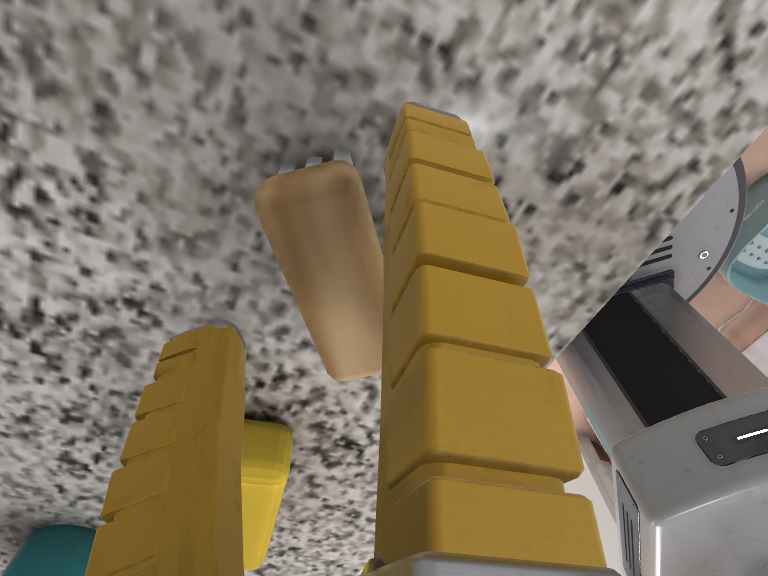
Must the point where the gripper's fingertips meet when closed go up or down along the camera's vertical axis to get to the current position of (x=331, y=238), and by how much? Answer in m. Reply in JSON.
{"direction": "up", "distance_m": 0.022}

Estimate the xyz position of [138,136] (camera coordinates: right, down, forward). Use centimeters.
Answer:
(-8.5, -5.3, 15.4)

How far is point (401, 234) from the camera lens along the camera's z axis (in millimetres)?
74

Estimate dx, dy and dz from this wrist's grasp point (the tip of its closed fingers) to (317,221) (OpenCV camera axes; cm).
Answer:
(-1.4, -2.7, -0.7)

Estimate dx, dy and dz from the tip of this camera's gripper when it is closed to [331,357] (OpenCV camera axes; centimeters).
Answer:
(-1.4, 1.9, 2.4)

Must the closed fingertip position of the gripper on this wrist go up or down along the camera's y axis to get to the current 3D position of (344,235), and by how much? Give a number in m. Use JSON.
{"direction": "up", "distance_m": 0.023}

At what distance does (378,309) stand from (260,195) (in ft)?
0.178

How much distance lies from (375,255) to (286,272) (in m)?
0.030

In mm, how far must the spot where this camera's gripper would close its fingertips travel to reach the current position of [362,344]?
26

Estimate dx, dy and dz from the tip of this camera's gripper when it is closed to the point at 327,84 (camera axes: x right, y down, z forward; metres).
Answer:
(-0.013, -0.075, 0.007)

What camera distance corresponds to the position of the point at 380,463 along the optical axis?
62 millimetres

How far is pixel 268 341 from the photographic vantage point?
0.683 ft

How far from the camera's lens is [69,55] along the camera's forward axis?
13.9 cm

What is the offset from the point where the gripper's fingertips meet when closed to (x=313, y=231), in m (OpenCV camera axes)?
(-0.016, -0.024, -0.005)

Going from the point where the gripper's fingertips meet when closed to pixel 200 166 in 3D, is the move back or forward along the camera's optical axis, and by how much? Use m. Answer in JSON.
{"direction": "forward", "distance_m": 0.020}

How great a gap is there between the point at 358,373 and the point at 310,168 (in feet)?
0.259

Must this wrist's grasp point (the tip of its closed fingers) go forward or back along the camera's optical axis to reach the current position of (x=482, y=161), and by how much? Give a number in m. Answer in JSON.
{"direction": "back", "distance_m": 0.054}

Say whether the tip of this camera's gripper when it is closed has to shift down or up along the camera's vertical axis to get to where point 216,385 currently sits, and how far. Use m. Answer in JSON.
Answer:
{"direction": "down", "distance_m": 0.019}

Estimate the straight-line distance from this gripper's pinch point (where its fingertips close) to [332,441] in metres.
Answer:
0.139

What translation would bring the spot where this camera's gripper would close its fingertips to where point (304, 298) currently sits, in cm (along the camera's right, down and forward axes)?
(-2.1, -0.3, 0.9)
